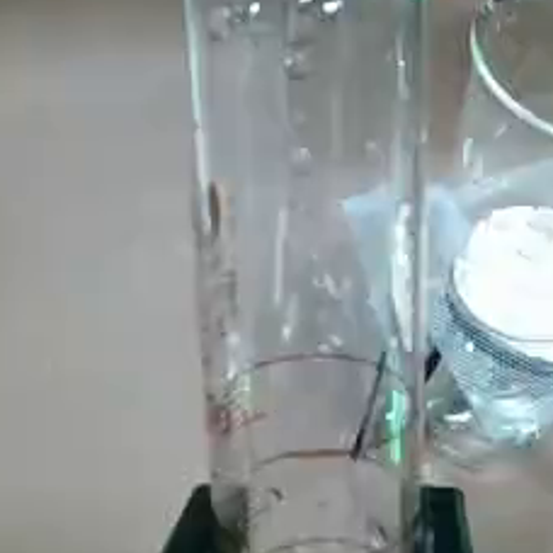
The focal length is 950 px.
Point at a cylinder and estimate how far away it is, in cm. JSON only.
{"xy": [304, 44], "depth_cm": 11.1}
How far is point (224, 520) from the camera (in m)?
0.13
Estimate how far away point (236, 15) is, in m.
0.11
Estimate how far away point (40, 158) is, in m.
0.60
